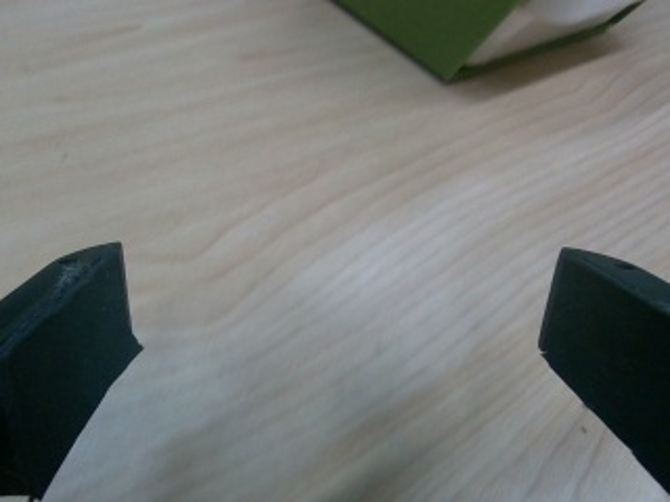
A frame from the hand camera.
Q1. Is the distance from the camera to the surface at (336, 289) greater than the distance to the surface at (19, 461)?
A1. Yes.

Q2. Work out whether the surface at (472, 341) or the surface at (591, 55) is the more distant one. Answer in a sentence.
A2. When the surface at (472, 341) and the surface at (591, 55) are compared by camera distance, the farther is the surface at (591, 55).

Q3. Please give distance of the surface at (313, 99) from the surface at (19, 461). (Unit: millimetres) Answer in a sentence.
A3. The estimated distance from the surface at (19, 461) to the surface at (313, 99) is 185mm.

